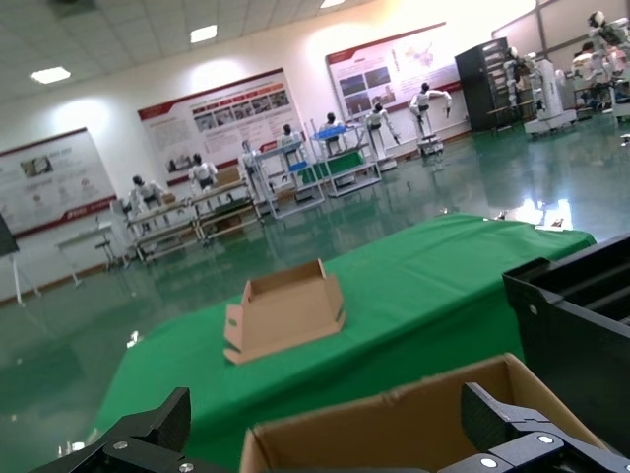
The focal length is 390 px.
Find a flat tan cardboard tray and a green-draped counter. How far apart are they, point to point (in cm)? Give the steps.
Flat tan cardboard tray: at (285, 315), depth ≈ 96.7 cm
Green-draped counter: at (433, 271), depth ≈ 98.7 cm
Gap in the image plane ≈ 39.1 cm
Depth gap = 98.7 - 96.7 = 2.0 cm
Distance = √(gap in the image plane² + depth gap²) = √(39.1² + 2.0²) = 39.2 cm
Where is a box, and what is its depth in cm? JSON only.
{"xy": [394, 429], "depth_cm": 35.1}
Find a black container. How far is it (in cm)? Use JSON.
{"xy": [576, 310], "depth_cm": 38.0}
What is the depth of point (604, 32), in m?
4.818
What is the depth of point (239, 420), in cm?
71.7
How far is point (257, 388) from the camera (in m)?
0.735
